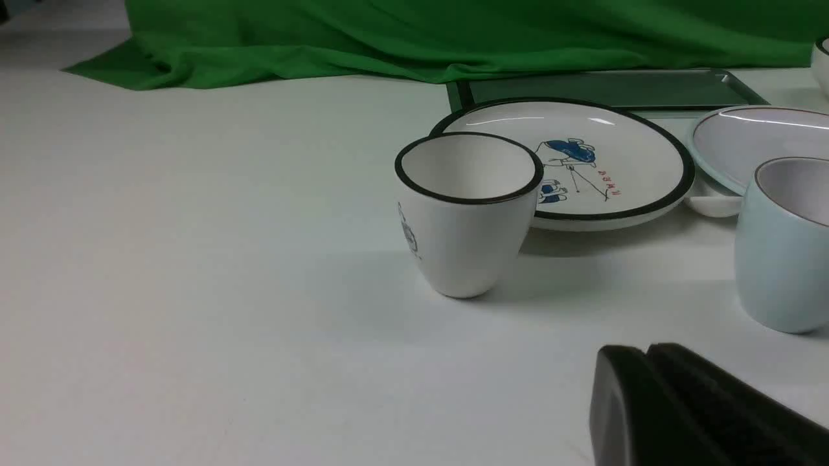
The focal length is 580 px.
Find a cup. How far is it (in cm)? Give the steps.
Position in the image: (783, 243)
Endpoints: (781, 158), (781, 331)
Size in pixels = 331 − 158 = 173 px
Real size ≈ 9.1 cm
Depth = focal length × real size ÷ size in pixels = 580 × 9.1 ÷ 173 = 30.5 cm
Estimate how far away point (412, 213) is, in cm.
28.8
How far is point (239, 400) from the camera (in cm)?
27.6
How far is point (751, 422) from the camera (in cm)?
9.2
